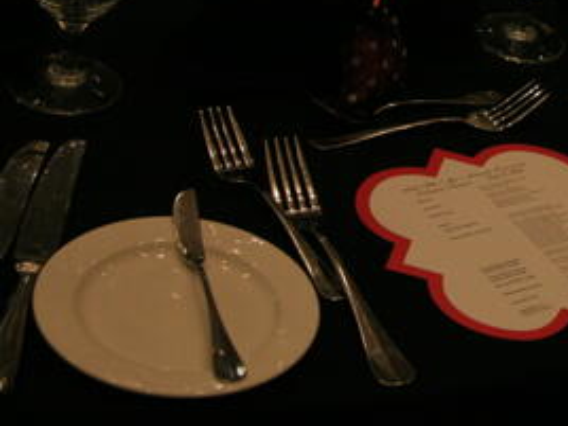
| the white ceramic plate located at column 166, row 308 depth value | 4 feet |
| distance camera to the red scalloped menu card located at column 518, row 242 | 4 feet |
| pixel column 121, row 170 distance from viewpoint | 4 feet |
| pixel column 285, row 289 camera depth | 4 feet |
| range pixel column 81, row 100 to the red scalloped menu card located at column 518, row 242 | 1 foot |
